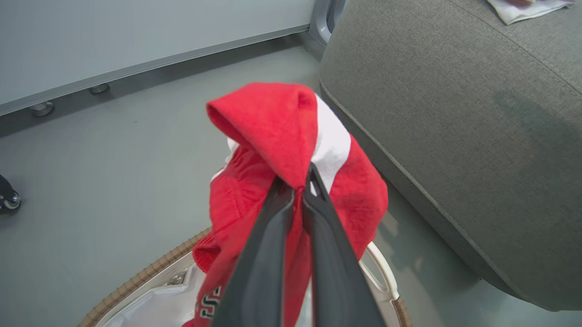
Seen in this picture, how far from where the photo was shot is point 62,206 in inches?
13.75

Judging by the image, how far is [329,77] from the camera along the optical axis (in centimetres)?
42.6

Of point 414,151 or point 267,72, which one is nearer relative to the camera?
point 414,151

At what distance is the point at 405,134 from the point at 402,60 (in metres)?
0.109

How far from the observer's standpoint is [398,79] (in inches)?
12.45

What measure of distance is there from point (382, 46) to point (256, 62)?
1.318 ft

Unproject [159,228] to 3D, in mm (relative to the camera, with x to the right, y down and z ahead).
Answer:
(-225, 123, 366)

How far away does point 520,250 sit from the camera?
276 mm

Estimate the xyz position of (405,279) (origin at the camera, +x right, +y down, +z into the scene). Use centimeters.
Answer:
(21.1, 23.1, 40.6)

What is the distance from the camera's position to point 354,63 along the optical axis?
0.364 metres

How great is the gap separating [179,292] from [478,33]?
0.455 metres

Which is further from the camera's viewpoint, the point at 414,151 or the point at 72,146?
the point at 72,146

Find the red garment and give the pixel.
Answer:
(268, 122)

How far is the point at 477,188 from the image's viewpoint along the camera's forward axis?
29.0 centimetres

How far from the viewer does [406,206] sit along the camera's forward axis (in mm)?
483

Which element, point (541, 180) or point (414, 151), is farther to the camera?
point (414, 151)

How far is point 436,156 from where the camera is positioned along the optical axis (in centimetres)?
31.9

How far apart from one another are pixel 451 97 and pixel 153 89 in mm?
581
